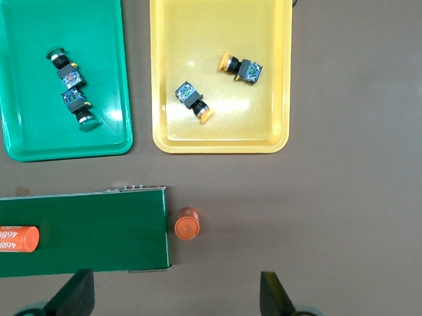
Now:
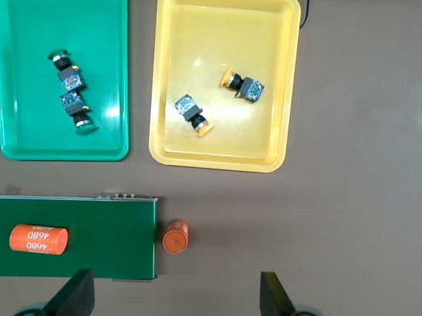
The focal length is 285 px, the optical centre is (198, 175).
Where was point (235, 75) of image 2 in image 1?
[233, 58]
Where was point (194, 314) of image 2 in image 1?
[211, 301]
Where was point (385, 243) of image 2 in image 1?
[397, 214]
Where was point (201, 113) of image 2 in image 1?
[202, 99]
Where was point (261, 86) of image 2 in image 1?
[259, 67]
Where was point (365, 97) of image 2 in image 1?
[363, 69]
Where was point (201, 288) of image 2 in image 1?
[216, 274]
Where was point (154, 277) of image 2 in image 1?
[169, 266]
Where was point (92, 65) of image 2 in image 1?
[90, 61]
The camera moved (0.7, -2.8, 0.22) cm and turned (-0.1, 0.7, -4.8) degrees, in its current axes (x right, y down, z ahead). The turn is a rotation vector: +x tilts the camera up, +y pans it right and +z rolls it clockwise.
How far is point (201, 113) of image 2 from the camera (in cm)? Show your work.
Match in image 1: (202, 99)
Lens distortion: small
Without the rotation = (202, 99) rotated by (0.1, -0.7, 4.8) degrees = (205, 99)
Shift in y = 99 − 113 = -14 px
Pixels from centre = 99 − 175 = -76 px
Depth = (focal length × move down − pixels from centre × move ahead) ÷ shift = (285 × (-2.8) − (-76) × 0.22) ÷ (-14) = (-798 − (-16.72)) ÷ (-14) = -781.28 ÷ (-14) = 55.8 cm
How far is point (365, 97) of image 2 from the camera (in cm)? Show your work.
Match in image 1: (363, 69)
Lens distortion: small
Without the rotation = (363, 69) rotated by (0.1, -0.7, 4.8) degrees = (367, 83)
Shift in y = 83 − 97 = -14 px
Pixels from centre = 83 − 175 = -92 px
Depth = (focal length × move down − pixels from centre × move ahead) ÷ shift = (285 × (-2.8) − (-92) × 0.22) ÷ (-14) = (-798 − (-20.24)) ÷ (-14) = -777.76 ÷ (-14) = 55.6 cm
